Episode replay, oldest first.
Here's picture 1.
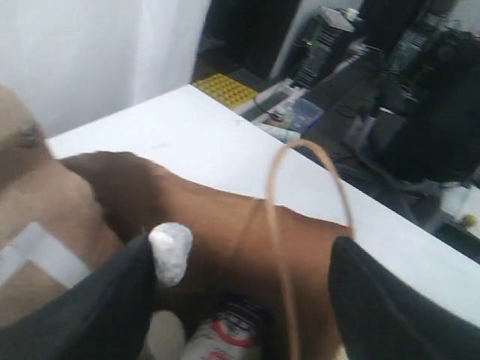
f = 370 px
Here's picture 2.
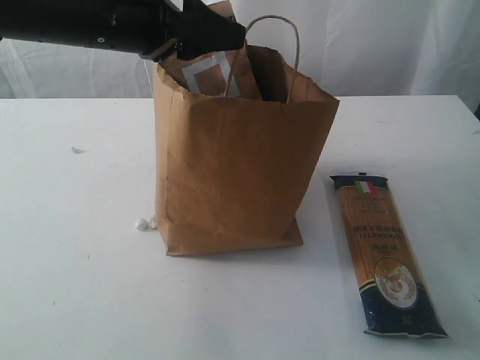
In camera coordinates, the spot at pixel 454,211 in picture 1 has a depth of one hundred seventy-three centimetres.
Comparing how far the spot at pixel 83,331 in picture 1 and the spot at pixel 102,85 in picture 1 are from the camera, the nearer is the spot at pixel 83,331 in picture 1.
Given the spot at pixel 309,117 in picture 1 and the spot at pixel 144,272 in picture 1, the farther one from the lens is the spot at pixel 309,117 in picture 1.
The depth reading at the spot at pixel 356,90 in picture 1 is two hundred ninety-one centimetres.
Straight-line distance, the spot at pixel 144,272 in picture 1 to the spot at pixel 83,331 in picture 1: four centimetres.
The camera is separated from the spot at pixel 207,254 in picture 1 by twenty-eight centimetres.
